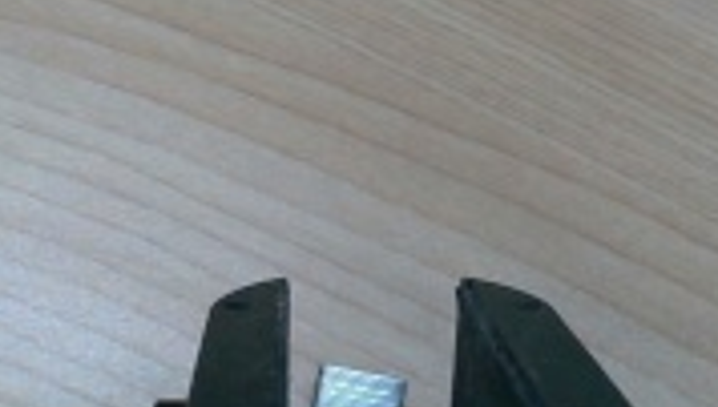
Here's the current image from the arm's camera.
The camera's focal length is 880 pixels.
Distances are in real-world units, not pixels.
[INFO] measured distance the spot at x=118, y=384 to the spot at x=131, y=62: 5.7 centimeters.
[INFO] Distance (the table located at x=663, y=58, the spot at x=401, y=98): 4.9 centimeters.
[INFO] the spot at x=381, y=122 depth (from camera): 15.4 centimeters.
